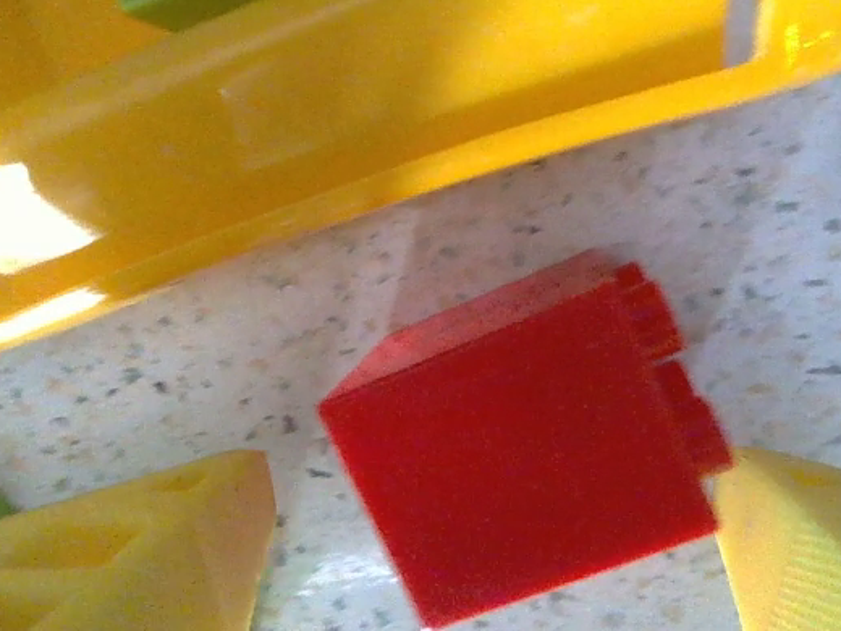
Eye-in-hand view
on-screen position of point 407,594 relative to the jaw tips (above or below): below
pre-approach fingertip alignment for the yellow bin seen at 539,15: 0.004 m to the right; 0.066 m up
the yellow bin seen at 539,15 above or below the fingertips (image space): above
